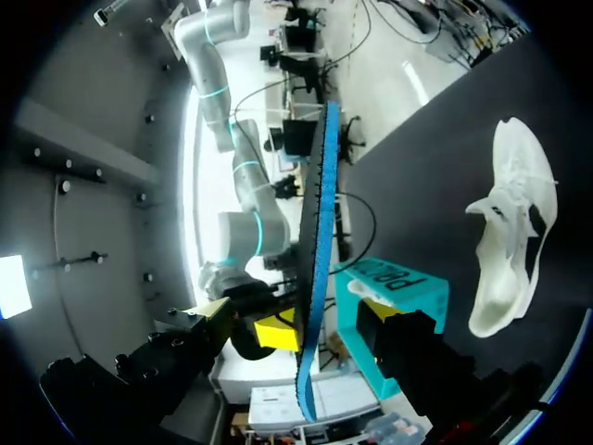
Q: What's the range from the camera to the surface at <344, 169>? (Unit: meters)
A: 2.892 m
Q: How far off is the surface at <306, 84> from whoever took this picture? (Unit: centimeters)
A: 266.8 cm
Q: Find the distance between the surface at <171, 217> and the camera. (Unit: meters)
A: 2.666 m
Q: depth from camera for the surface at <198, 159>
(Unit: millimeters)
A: 3016 mm
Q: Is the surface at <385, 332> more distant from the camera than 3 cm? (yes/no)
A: Yes
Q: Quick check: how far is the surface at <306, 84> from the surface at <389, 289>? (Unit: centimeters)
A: 344.3 cm
